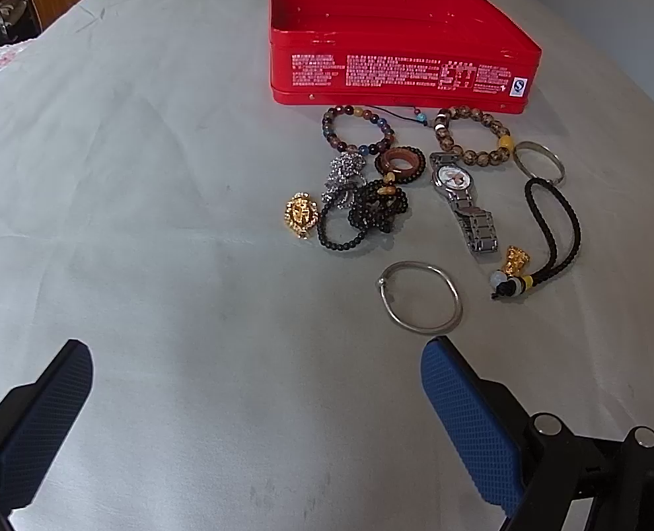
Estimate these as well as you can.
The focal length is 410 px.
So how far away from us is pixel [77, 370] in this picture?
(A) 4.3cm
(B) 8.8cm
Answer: B
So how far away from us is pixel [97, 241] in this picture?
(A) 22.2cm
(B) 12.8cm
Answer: A
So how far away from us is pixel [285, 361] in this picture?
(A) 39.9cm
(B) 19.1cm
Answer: B
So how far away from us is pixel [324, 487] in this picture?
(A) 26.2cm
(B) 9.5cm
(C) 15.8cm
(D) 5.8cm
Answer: C
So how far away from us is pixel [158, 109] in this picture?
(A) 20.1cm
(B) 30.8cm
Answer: B
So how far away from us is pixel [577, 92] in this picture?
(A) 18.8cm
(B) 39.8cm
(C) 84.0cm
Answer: B
